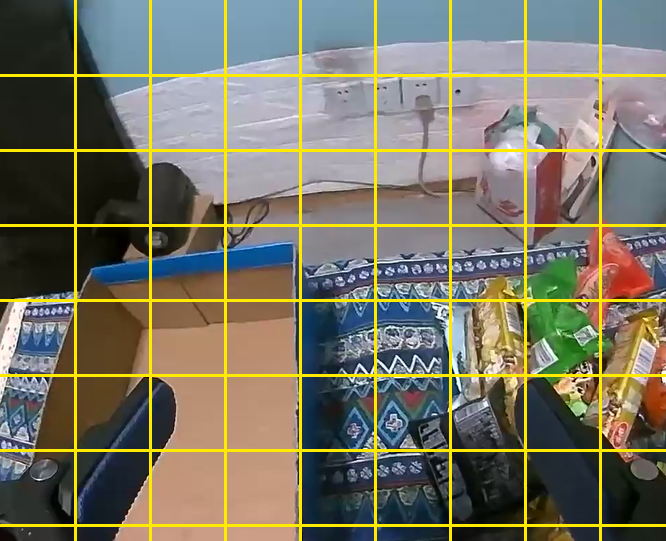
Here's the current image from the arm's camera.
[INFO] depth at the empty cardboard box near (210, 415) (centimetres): 38.5
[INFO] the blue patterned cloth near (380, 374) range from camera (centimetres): 37.0
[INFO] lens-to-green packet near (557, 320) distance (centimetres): 31.0
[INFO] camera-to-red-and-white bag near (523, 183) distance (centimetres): 76.1
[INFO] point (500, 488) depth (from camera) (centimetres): 25.2
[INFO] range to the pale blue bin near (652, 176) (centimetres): 71.9
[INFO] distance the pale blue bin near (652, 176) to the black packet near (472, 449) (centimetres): 82.9
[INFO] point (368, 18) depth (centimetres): 72.8
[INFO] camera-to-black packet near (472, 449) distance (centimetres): 27.6
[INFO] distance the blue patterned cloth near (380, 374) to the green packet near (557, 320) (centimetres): 16.4
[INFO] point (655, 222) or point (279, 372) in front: point (279, 372)
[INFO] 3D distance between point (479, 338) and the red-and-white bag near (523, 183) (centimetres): 51.4
